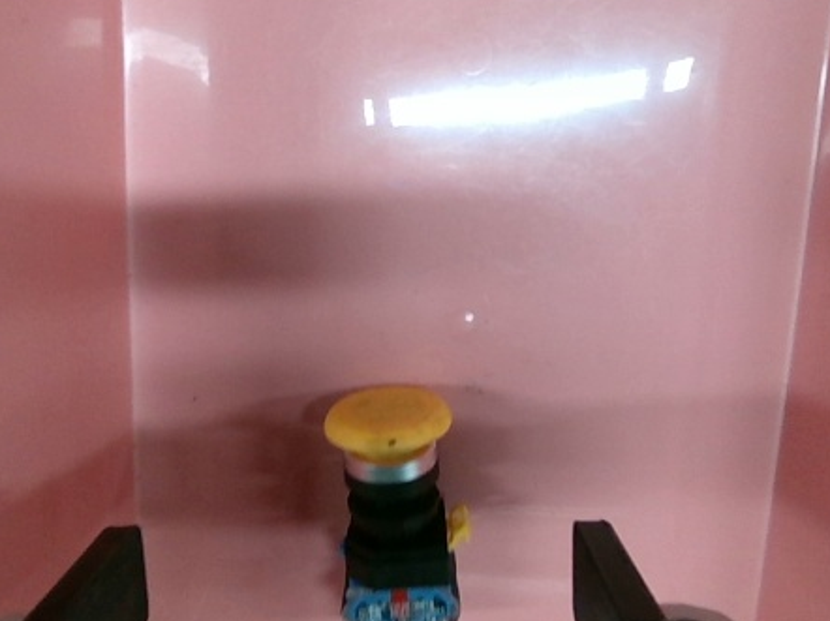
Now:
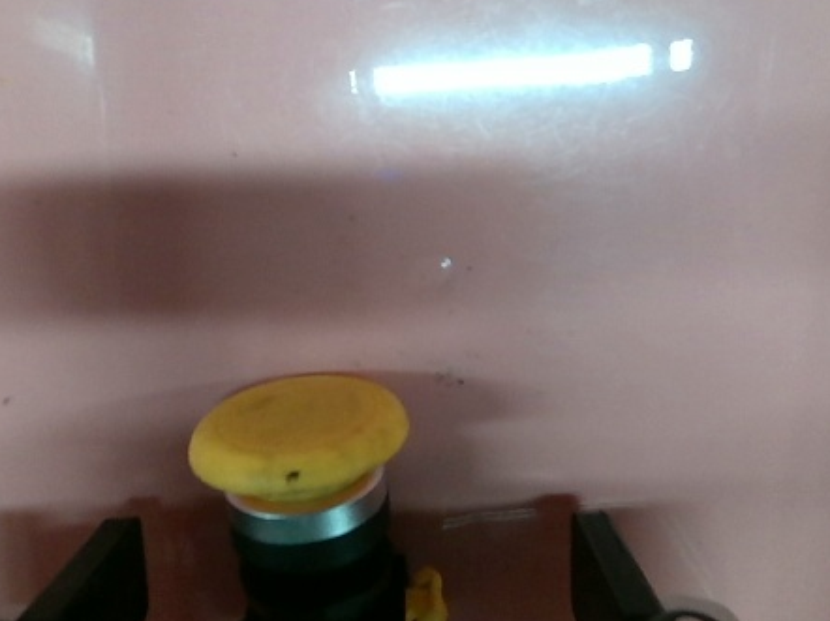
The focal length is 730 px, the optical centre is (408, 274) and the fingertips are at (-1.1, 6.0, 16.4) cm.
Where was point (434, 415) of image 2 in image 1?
[464, 414]
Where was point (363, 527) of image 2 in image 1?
[424, 476]
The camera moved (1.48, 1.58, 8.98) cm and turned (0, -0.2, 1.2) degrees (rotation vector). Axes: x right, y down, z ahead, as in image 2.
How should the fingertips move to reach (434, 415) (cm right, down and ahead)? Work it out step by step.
In image 1: (464, 414)
Lens distortion: small
Without the rotation = (464, 414) rotated by (0, 0.2, -1.2) degrees = (469, 413)
Shift in x = 469 − 434 = 35 px
Pixels from centre = 469 − 408 = 61 px
Depth = (focal length × move right − pixels from centre × move ahead) ÷ shift = (730 × 1.48 − 61 × 8.98) ÷ 35 = (1080.4 − 547.78) ÷ 35 = 532.62 ÷ 35 = 15.2 cm
Right of the camera = (x − centre x) × depth ÷ focal length = (434 − 408) × 15.2 ÷ 730 = 0.5 cm
Down from the camera = (y − centre y) × depth ÷ focal length = (415 − 274) × 15.2 ÷ 730 = 2.9 cm
Offset = (right, down, depth) − fingertips = (0.5, 2.9, 15.2) − (-1.1, 6.0, 16.4) = (1.6, -3.1, -1.2) cm
Between the fingers? no
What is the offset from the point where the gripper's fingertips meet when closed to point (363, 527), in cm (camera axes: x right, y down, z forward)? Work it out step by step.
In image 1: (424, 476)
Lens distortion: small
Without the rotation = (424, 476) rotated by (0, 0.2, -1.2) degrees = (431, 476)
Shift in x = 431 − 363 = 68 px
Pixels from centre = 431 − 408 = 23 px
Depth = (focal length × move right − pixels from centre × move ahead) ÷ shift = (730 × 1.48 − 23 × 8.98) ÷ 68 = (1080.4 − 206.54) ÷ 68 = 873.86 ÷ 68 = 12.9 cm
Right of the camera = (x − centre x) × depth ÷ focal length = (363 − 408) × 12.9 ÷ 730 = -0.8 cm
Down from the camera = (y − centre y) × depth ÷ focal length = (527 − 274) × 12.9 ÷ 730 = 4.5 cm
Offset = (right, down, depth) − fingertips = (-0.8, 4.5, 12.9) − (-1.1, 6.0, 16.4) = (0.3, -1.5, -3.5) cm
Between the fingers? no
